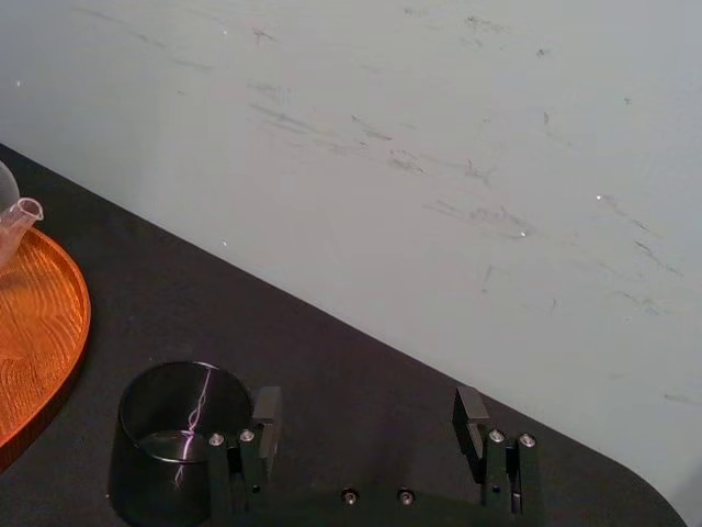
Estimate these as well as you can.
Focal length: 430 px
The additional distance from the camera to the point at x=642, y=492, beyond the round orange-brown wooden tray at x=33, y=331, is 9.7 cm.
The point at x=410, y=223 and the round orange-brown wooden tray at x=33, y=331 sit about 30.4 cm from each other.
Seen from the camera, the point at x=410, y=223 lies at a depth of 40.0 cm.
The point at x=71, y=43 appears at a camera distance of 44.2 cm.
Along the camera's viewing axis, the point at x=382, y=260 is 42.0 cm out.
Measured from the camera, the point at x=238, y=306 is 40.6 cm away.
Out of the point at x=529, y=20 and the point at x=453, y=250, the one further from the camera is the point at x=453, y=250.
